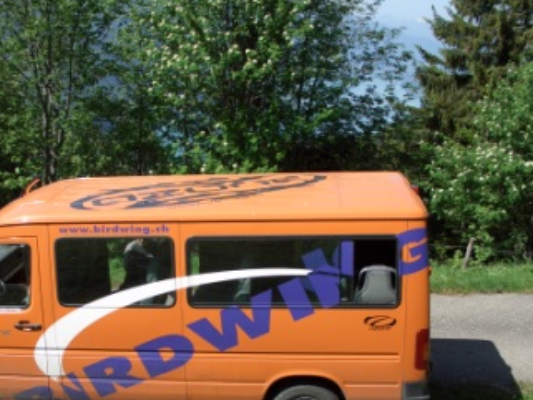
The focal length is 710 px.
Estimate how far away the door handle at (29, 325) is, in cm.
673.1
